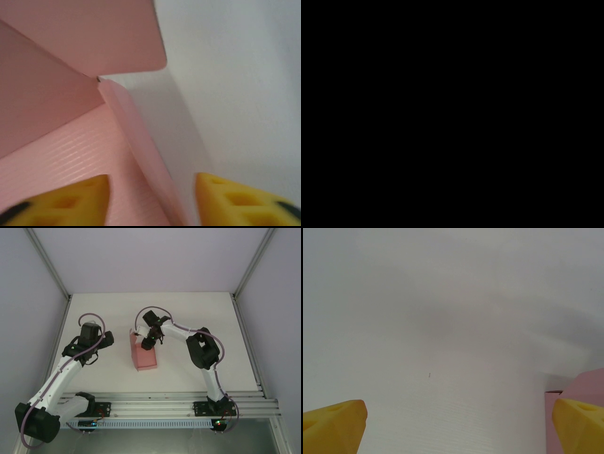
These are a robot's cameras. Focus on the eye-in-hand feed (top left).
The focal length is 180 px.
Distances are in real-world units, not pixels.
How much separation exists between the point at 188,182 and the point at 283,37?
103 millimetres

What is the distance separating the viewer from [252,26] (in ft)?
0.352

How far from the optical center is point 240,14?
0.108 meters

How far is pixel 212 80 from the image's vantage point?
0.110 metres

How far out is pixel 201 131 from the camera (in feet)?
0.365

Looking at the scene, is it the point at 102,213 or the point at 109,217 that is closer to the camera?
the point at 102,213

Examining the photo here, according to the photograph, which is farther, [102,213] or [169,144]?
[169,144]

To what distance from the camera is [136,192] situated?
0.118 m

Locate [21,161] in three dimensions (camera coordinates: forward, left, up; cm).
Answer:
(12.6, 9.0, -3.4)

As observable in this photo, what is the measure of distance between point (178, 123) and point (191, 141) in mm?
13

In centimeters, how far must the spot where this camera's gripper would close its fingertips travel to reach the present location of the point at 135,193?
3.1

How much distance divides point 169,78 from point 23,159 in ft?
0.374

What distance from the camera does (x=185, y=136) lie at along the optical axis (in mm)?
112

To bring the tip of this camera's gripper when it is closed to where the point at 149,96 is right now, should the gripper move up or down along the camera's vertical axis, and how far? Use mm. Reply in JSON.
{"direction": "up", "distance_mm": 46}

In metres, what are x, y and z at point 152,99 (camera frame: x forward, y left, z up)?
(0.114, -0.001, 0.008)

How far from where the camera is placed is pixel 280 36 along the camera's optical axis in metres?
0.106

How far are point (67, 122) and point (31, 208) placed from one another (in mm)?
68

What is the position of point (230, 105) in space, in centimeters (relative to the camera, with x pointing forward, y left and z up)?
(10.9, -4.7, 0.4)

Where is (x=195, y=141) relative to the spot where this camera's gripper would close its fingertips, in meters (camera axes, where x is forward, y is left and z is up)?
(0.018, -0.026, 0.018)

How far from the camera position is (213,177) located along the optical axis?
0.085 meters

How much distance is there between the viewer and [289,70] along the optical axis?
10.6cm

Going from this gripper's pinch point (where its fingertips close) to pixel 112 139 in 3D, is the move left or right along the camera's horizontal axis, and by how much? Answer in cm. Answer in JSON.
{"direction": "left", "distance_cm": 2.6}

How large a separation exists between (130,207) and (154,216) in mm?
16

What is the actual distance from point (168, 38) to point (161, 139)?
0.062 m
